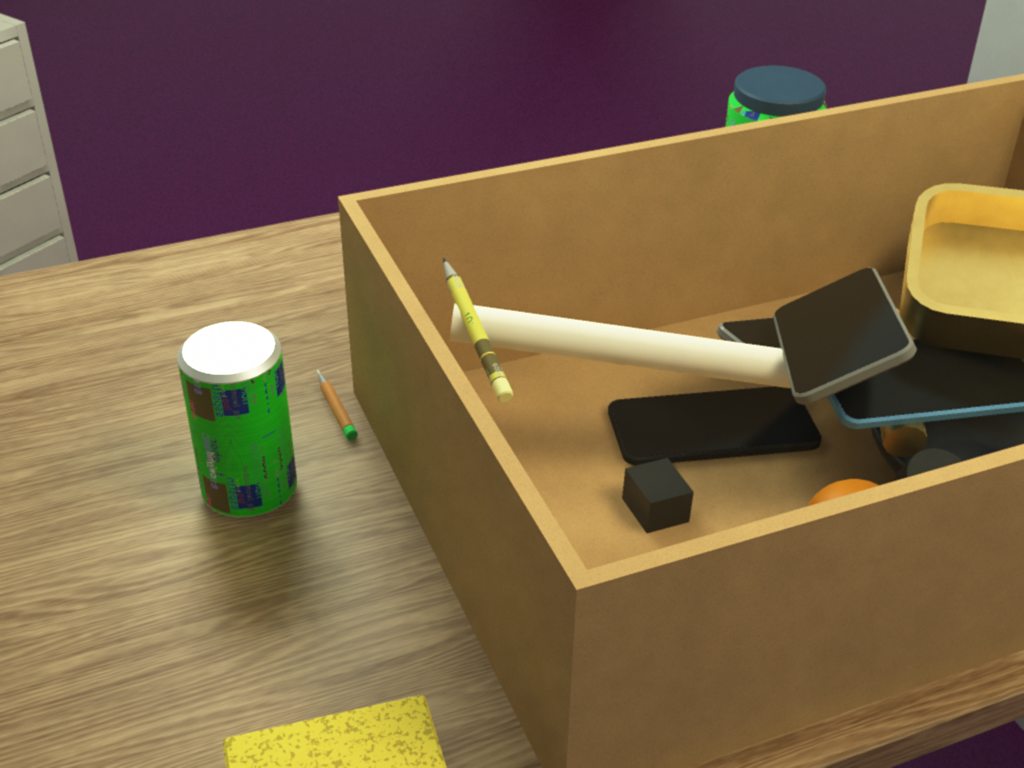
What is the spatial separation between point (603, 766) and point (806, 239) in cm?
53.8

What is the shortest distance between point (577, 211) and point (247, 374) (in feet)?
0.958

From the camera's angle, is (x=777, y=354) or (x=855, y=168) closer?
(x=777, y=354)

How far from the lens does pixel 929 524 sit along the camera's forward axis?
671 millimetres

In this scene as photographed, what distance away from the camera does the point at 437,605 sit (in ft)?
2.667

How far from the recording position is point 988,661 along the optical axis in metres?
0.779

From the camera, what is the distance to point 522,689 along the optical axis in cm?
71.9

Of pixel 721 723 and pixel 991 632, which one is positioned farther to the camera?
pixel 991 632

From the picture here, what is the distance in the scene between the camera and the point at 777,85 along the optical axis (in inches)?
45.58

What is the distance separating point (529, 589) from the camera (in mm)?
663

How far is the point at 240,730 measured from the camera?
0.734 metres

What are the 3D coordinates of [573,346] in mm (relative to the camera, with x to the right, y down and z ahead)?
(40, -24, 836)

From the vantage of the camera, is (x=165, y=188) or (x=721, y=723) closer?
(x=721, y=723)

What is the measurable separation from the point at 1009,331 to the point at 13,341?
2.470 feet

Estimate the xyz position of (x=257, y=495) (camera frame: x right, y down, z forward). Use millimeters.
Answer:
(-171, 75, 861)

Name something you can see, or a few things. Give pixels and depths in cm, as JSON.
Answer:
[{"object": "phone", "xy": [841, 336], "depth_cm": 81.3}]

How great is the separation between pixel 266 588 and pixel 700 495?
0.302 m

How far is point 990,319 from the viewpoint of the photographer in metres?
0.813
